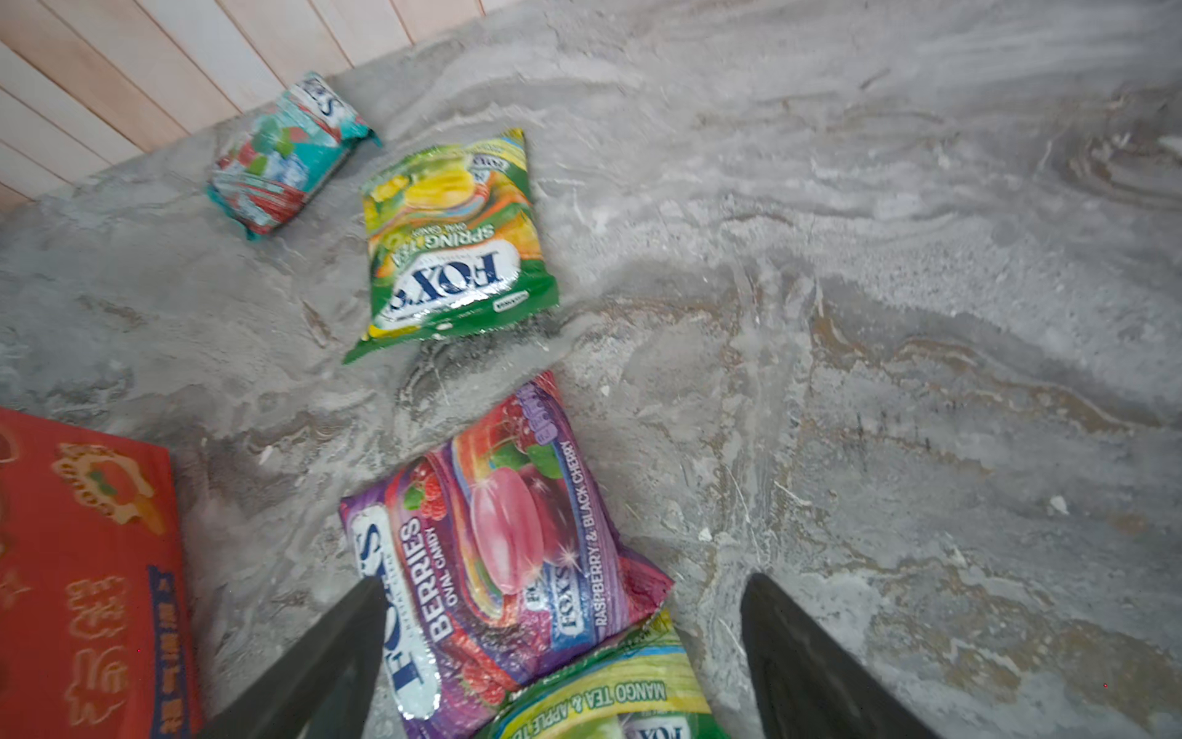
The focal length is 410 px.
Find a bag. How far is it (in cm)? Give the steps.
Pixel: (486, 537)
Edges: (418, 457), (552, 670)
Apparent size = √((552 - 418)² + (670 - 457)²) = 252 px
Real size ≈ 11.7 cm
Distance from the camera = focal length · real size / apparent size = 410 · 11.7 / 252 = 19.0 cm
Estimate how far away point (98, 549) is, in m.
0.208
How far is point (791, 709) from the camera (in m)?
0.078
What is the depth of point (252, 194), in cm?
34.4
